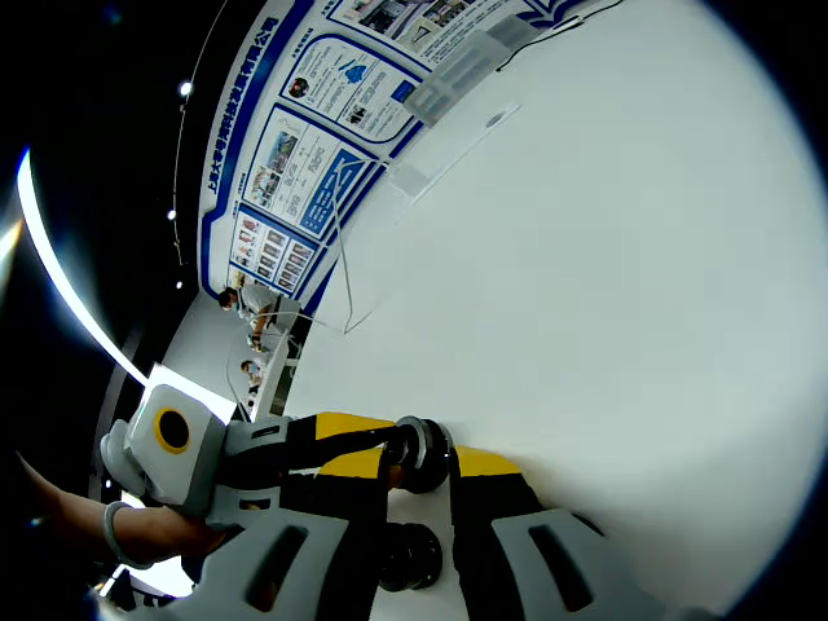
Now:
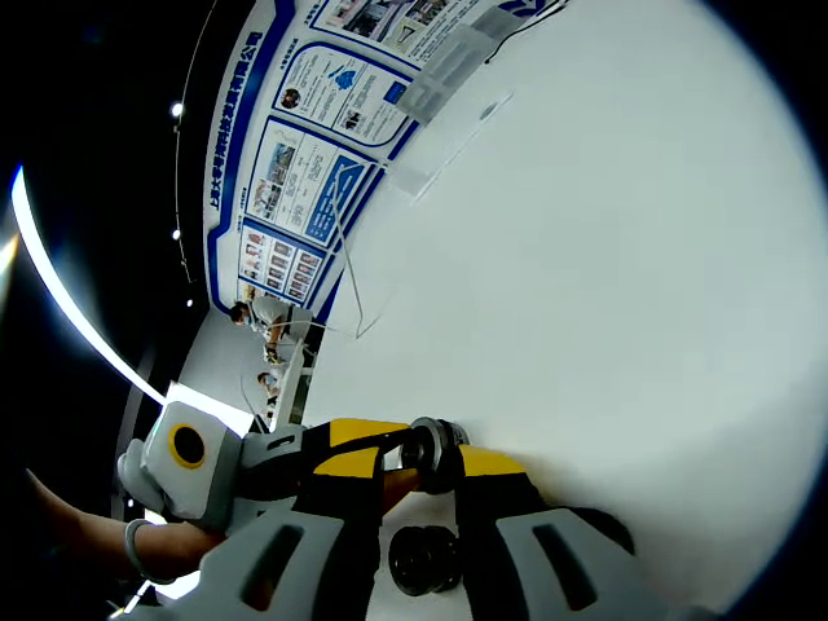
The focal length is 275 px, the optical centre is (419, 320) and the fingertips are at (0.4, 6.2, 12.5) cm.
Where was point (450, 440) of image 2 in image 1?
[438, 440]
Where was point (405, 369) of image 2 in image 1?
[392, 367]
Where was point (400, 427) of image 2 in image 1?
[386, 424]
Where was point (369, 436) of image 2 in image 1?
[355, 432]
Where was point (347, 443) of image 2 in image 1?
[333, 437]
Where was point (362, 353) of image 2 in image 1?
[350, 348]
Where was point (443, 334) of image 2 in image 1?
[431, 335]
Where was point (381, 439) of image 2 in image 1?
[367, 435]
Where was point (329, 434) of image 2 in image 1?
[315, 426]
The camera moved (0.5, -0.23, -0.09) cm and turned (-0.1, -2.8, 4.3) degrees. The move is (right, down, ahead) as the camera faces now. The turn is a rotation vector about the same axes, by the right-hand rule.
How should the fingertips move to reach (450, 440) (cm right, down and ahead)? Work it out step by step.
In image 1: (438, 440)
Lens distortion: small
With the camera's turn undone = (438, 440) rotated by (0.1, 2.8, -4.3) degrees = (461, 438)
Disparity in x = 461 - 450 = 11 px
Pixels from centre = 461 - 419 = 42 px
Depth = (focal length * move right - pixels from centre * move ahead) / disparity = (275 * 0.5 - 42 * (-0.09)) / 11 = (137.5 - (-3.78)) / 11 = 141.28 / 11 = 12.8 cm
Right of the camera ~ 1.6 cm
Down from the camera ~ 6.1 cm
Offset = (right, down, depth) - fingertips = (1.6, 6.1, 12.8) - (0.4, 6.2, 12.5) = (1.2, -0.1, 0.3) cm
Between the fingers? yes
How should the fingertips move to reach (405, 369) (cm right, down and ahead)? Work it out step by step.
In image 1: (392, 367)
Lens distortion: small
With the camera's turn undone = (392, 367) rotated by (0.1, 2.8, -4.3) degrees = (409, 368)
Disparity in x = 409 - 405 = 4 px, too small to triangulate
Depth ~ 22.7 cm
Right of the camera = (x - centre x) * depth / focal length = (405 - 419) * 22.7 / 275 = -1.2 cm
Down from the camera = (y - centre y) * depth / focal length = (369 - 320) * 22.7 / 275 = 4.0 cm
Offset = (right, down, depth) - fingertips = (-1.2, 4.0, 22.7) - (0.4, 6.2, 12.5) = (-1.6, -2.2, 10.2) cm
Between the fingers? no
